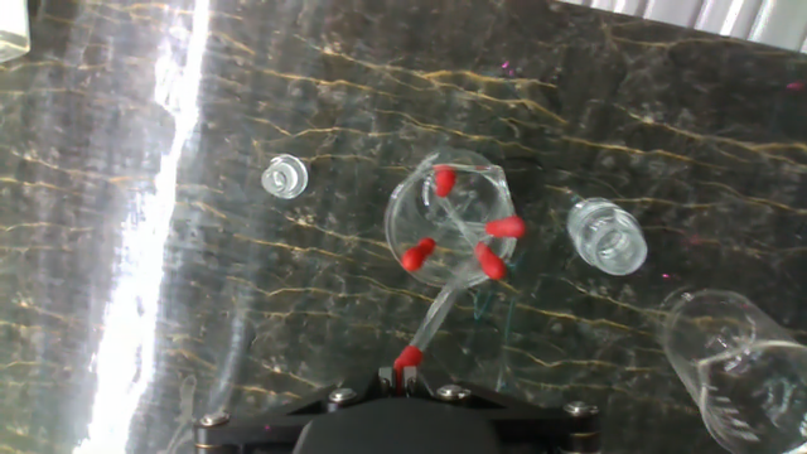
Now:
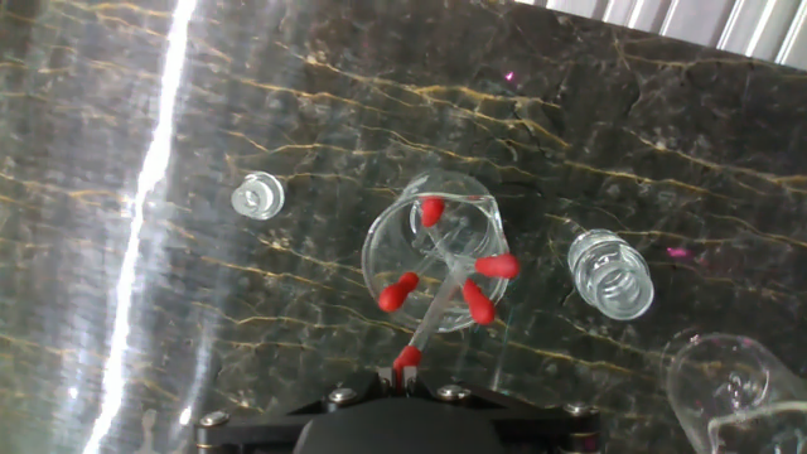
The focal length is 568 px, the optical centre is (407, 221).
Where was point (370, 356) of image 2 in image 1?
[391, 321]
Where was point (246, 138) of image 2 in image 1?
[271, 123]
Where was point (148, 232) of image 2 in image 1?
[183, 213]
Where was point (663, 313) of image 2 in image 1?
[658, 273]
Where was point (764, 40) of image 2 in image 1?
[739, 21]
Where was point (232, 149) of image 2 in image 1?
[259, 134]
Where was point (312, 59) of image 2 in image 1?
[328, 50]
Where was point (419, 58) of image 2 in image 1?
[427, 46]
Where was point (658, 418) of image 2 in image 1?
[656, 370]
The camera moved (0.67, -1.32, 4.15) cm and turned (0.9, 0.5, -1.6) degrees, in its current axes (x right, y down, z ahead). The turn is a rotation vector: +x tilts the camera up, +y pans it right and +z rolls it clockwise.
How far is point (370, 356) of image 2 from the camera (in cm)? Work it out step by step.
Match in image 1: (391, 321)
Lens distortion: small
Without the rotation = (391, 321) rotated by (-0.9, -0.5, 1.6) degrees = (383, 330)
Shift in y = 330 - 356 = -26 px
Pixels from centre = 330 - 221 = 109 px
Depth = (focal length × move down - pixels from centre × move ahead) / shift = (568 × (-1.32) - 109 × 4.15) / (-26) = (-749.76 - 452.35) / (-26) = -1202.11 / (-26) = 46.2 cm
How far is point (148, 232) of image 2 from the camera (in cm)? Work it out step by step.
Match in image 1: (183, 213)
Lens distortion: small
Without the rotation = (183, 213) rotated by (-0.9, -0.5, 1.6) degrees = (177, 216)
Shift in x = 177 - 148 = 29 px
Pixels from centre = 177 - 407 = -230 px
Depth = (focal length × move right - pixels from centre × move ahead) / shift = (568 × 0.67 - (-230) × 4.15) / 29 = (380.56 - (-954.5)) / 29 = 1335.06 / 29 = 46.0 cm
